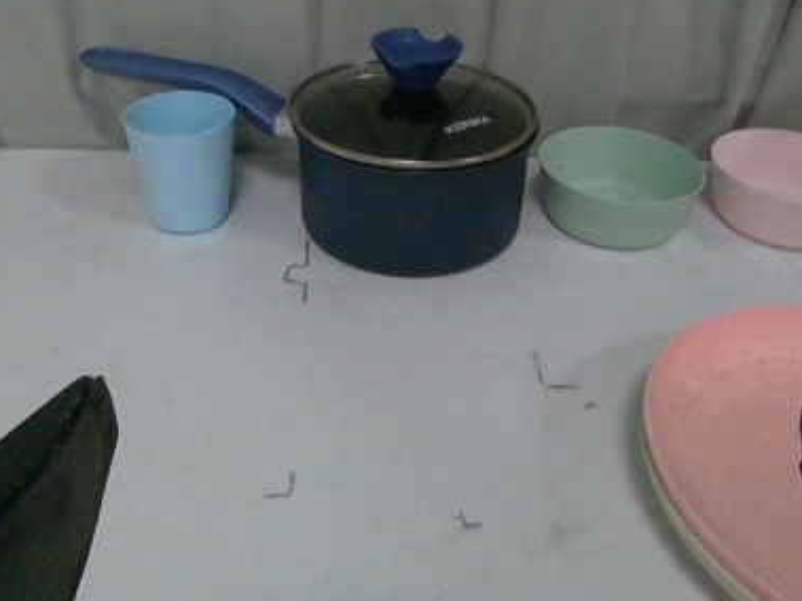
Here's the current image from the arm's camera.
Input: Say how far the tool tip is from the pot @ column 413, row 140.
Output: Approx. 43.4 centimetres
Input: Say how far the tool tip is from the pink plate @ column 728, row 386.
Output: Approx. 41.1 centimetres
